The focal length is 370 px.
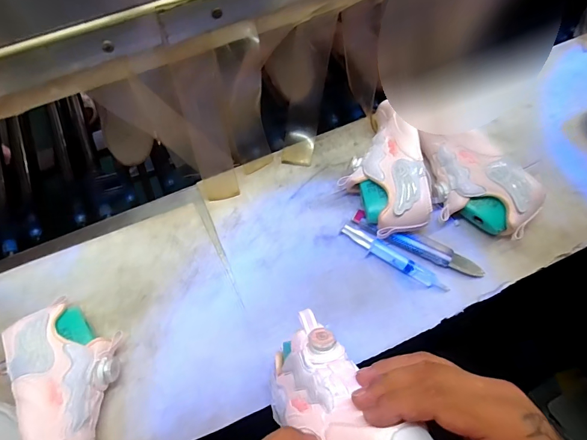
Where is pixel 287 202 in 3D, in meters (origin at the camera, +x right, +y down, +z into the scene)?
(-0.008, -0.023, 0.497)

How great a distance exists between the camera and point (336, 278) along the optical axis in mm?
450

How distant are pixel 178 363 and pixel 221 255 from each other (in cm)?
13.3

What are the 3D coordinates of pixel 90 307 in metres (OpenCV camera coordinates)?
(-0.243, 0.105, 0.441)

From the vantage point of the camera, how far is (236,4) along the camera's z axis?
0.336 meters

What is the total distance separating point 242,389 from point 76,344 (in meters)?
0.179

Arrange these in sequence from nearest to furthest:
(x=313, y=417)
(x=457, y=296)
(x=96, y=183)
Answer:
1. (x=313, y=417)
2. (x=457, y=296)
3. (x=96, y=183)

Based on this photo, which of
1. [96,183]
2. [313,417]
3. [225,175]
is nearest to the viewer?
[313,417]

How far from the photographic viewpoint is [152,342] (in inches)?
16.59

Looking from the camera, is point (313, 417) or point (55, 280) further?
point (55, 280)

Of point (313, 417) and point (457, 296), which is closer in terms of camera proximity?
point (313, 417)

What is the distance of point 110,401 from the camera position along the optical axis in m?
0.392

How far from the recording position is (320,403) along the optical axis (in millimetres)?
286

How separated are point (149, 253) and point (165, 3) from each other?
0.937ft

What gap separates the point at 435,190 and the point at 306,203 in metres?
0.164

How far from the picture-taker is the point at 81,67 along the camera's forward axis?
0.318 metres

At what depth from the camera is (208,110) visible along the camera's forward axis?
40.8cm

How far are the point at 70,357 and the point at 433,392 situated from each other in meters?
0.340

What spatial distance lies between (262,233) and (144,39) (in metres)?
0.251

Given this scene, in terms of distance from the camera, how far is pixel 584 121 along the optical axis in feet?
1.729

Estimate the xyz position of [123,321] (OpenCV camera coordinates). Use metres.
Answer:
(-0.198, 0.118, 0.431)

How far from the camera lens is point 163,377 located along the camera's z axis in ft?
1.329
